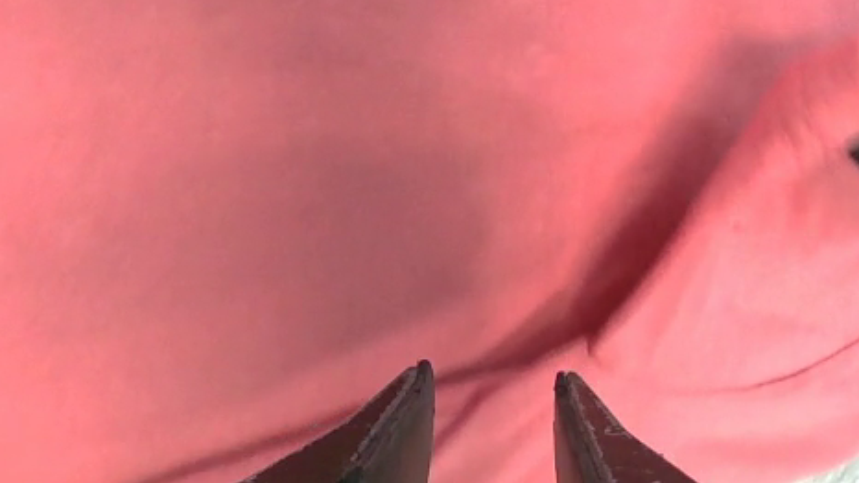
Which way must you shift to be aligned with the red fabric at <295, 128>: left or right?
left
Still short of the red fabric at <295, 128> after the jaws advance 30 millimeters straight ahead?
yes
